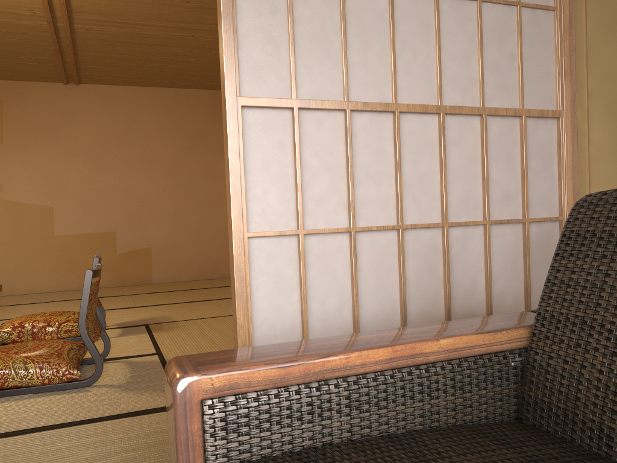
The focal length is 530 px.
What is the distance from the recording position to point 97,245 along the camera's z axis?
6.60 meters

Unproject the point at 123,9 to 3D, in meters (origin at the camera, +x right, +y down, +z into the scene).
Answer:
(-1.51, -1.89, 4.34)

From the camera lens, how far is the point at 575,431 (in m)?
0.80

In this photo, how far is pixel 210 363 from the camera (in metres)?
0.78

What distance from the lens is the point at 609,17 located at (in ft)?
5.36

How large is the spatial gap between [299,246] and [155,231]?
5931 mm

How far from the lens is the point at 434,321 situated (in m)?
2.66

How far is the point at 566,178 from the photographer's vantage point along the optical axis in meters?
1.51

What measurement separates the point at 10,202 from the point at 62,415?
495 centimetres

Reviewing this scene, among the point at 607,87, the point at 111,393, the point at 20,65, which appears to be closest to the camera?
the point at 607,87

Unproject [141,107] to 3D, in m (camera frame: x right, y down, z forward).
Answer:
(-2.11, -1.70, 6.75)

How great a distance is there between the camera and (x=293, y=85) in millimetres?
1225

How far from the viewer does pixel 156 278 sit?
270 inches

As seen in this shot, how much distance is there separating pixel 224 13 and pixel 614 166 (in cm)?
126

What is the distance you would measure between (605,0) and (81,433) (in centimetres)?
225

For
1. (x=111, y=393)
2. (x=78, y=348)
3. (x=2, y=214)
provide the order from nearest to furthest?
(x=111, y=393) < (x=78, y=348) < (x=2, y=214)

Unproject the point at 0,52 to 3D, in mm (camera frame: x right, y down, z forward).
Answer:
(-3008, -1858, 5225)

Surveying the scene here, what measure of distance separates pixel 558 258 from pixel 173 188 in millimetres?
6413

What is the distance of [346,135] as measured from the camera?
128 centimetres

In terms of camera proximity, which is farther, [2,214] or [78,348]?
[2,214]

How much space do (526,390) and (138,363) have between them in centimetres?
239

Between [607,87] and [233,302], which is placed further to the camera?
[607,87]

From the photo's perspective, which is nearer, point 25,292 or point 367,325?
point 367,325
